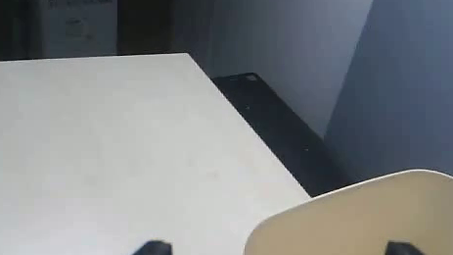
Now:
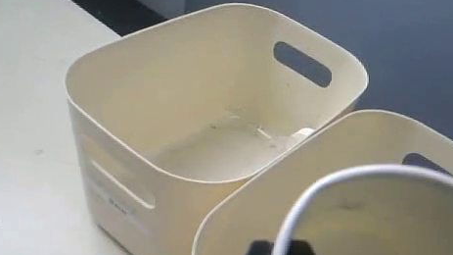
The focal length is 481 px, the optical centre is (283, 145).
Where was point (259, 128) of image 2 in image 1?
out of view
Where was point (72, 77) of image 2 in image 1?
[251, 247]
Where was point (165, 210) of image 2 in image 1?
out of view
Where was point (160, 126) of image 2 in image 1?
out of view
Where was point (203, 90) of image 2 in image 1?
out of view
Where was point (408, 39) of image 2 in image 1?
out of view
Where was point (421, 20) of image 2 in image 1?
out of view
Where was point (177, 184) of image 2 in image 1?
out of view
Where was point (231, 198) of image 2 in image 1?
out of view
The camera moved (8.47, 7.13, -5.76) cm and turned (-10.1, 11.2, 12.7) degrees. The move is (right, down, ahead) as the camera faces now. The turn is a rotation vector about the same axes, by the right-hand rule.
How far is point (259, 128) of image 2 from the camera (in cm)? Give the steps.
Same point in image 1: out of view, so can't triangulate
Depth by eye ≈ 56.1 cm
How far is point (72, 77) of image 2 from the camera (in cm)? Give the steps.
Same point in image 1: (251, 247)
Lens distortion: small
Without the rotation = (251, 247) rotated by (10.1, -11.2, -12.7) degrees = (171, 178)
Shift in y = 178 - 77 = 101 px
Pixels from centre = 178 - 145 = 33 px
Depth = (focal length · move down - pixels from centre · move ahead) / shift = (481 · 7.13 - 33 · (-5.76)) / 101 = (3429.53 - (-190.08)) / 101 = 3619.61 / 101 = 35.8 cm
